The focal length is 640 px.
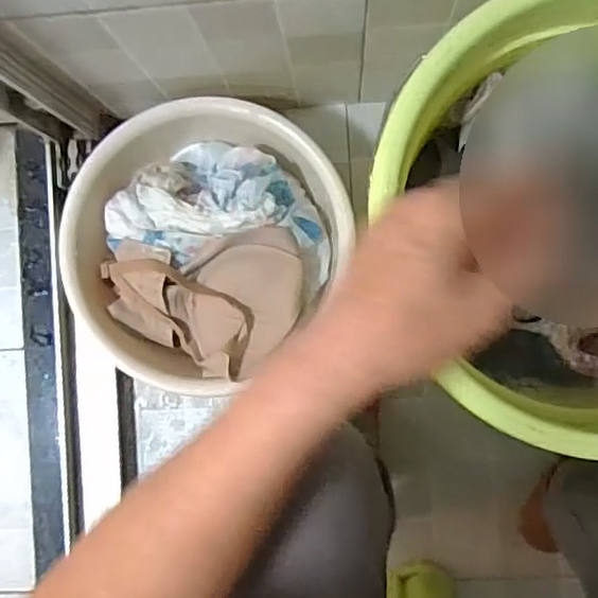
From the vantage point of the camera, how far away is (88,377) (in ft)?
2.546

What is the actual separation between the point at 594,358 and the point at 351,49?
1.215 feet

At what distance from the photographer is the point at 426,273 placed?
0.264 metres

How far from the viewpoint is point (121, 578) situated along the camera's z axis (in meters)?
0.279

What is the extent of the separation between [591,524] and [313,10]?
52.1 centimetres

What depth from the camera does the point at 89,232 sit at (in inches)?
27.85

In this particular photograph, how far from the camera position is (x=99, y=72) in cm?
66.8

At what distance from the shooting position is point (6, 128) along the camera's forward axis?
2.624ft

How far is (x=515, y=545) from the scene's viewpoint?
2.516 ft

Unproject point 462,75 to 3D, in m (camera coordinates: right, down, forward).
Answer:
(0.130, -0.178, 0.507)

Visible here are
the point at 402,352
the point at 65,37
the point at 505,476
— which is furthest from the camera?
the point at 505,476

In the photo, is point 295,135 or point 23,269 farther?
point 23,269

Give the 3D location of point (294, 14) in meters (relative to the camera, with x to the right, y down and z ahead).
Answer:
(-0.004, -0.248, 0.553)

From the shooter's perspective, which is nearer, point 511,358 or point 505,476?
point 511,358

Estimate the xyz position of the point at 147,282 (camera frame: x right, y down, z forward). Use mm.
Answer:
(-164, -18, 692)

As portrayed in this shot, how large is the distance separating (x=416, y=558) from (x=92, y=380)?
44.8 cm

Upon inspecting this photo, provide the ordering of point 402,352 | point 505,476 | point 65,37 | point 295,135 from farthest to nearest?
point 505,476, point 295,135, point 65,37, point 402,352

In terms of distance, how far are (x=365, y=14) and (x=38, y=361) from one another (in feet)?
1.811

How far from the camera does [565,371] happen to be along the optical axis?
0.565m

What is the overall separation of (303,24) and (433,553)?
0.612 meters

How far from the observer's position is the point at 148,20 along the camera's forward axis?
0.558 m

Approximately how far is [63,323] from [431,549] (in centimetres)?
52.4

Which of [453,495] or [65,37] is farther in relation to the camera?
[453,495]
